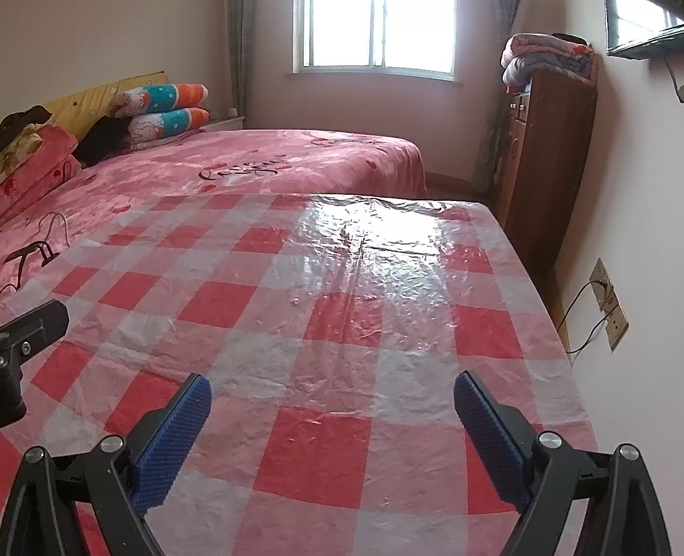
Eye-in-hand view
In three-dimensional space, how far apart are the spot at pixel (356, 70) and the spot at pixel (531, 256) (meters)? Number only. 1.989
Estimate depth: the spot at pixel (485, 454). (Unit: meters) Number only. 0.078
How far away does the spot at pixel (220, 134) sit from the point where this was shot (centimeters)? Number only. 179.8
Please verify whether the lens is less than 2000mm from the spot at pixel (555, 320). yep
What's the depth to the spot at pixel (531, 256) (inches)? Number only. 52.4
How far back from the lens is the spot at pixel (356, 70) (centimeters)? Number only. 221.5
